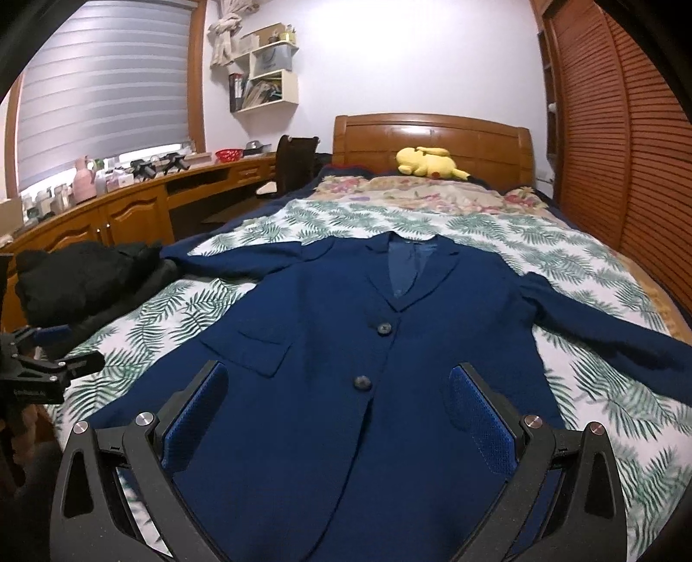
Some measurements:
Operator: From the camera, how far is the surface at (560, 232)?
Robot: about 60.3 cm
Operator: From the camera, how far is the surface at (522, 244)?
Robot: about 62.6 cm
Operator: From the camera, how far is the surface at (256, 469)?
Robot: about 17.0 cm
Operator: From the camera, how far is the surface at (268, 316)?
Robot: about 36.7 cm
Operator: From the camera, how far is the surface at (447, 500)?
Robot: about 14.0 cm
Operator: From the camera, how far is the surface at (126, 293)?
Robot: about 40.7 cm
